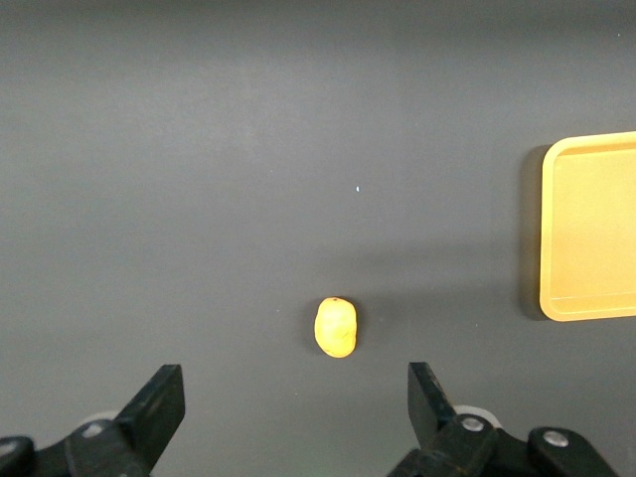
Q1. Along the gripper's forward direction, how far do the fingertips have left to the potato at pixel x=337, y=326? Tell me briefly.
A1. The gripper's remaining advance to be level with the potato at pixel x=337, y=326 is 37.0 cm.

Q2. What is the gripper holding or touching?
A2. The gripper isn't holding or touching anything.

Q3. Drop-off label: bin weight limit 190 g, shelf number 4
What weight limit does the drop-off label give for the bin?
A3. 190 g

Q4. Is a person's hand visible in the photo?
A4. No, there is no person's hand in view.

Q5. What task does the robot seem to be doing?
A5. It seems to be about to pick up the small yellow lump, perhaps to put it in the yellow tray.

